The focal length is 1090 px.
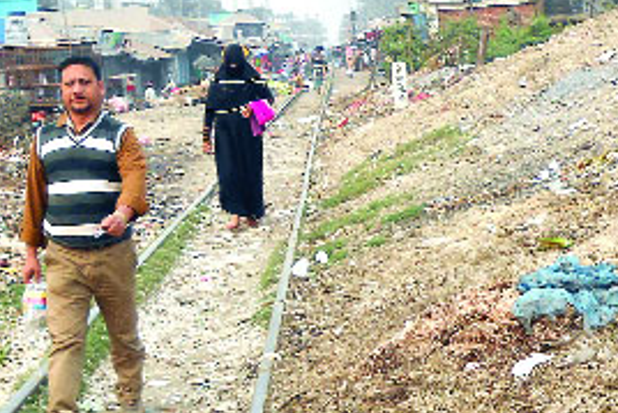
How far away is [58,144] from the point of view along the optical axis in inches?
245

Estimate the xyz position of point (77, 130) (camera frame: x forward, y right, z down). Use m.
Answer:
(6.24, -1.31, -0.43)

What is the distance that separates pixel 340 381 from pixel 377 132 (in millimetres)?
15307

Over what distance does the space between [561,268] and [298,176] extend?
11.9 meters

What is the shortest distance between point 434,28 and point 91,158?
34.8 m

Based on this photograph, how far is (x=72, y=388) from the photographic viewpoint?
629 cm

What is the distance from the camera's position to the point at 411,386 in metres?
6.45

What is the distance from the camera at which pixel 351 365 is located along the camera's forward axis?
24.0 ft

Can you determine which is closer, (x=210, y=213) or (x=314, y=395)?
(x=314, y=395)

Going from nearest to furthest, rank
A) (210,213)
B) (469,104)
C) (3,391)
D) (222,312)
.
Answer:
(3,391), (222,312), (210,213), (469,104)

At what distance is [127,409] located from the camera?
22.5 feet

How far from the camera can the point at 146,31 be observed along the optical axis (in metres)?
66.9

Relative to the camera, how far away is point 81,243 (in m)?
6.26

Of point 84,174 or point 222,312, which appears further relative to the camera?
point 222,312

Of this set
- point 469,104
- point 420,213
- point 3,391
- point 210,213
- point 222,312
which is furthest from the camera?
point 469,104

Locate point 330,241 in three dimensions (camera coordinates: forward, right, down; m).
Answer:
(12.30, 0.25, 0.39)

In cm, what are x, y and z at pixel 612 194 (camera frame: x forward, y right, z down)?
(972, 267, -10)

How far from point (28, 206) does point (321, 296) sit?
3.91m

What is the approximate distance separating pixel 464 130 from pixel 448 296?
9788mm

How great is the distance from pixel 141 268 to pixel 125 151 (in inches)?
185

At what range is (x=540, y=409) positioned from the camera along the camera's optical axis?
5710 millimetres

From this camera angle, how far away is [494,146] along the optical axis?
15.3 m

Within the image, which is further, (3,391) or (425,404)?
(3,391)
